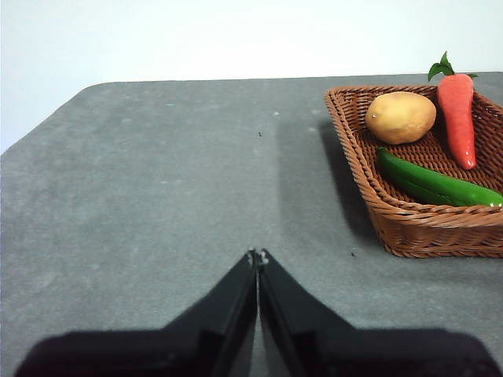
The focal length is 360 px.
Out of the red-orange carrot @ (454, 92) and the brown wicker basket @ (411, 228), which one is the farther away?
The red-orange carrot lies farther out.
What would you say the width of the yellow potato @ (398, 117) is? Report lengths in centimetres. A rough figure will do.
roughly 8 cm
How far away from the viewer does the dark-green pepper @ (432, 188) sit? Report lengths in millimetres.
Looks like 321 mm.
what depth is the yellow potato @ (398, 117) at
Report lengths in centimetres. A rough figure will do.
I'd estimate 40 cm.
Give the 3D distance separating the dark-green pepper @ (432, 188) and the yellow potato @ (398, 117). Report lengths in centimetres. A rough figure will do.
12 cm
